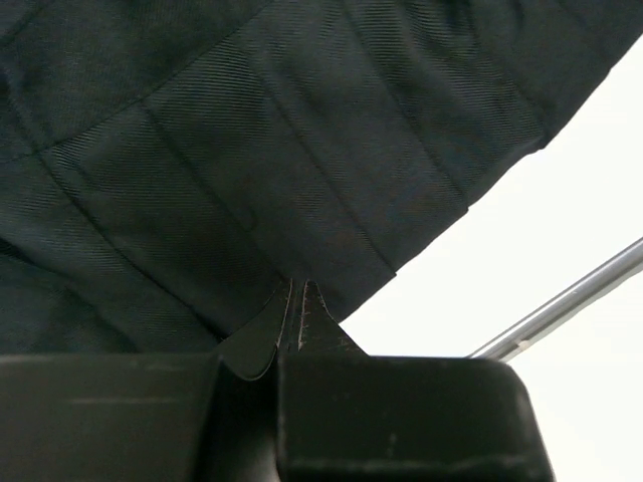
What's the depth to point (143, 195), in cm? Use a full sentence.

Looking through the camera, point (143, 195) is about 14.5 centimeters away.

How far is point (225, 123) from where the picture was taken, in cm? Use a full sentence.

From the lens, point (225, 123) is about 14.6 centimeters away.

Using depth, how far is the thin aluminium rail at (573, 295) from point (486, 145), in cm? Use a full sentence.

The actual distance between the thin aluminium rail at (573, 295) and point (486, 145) is close to 19.2 centimeters.

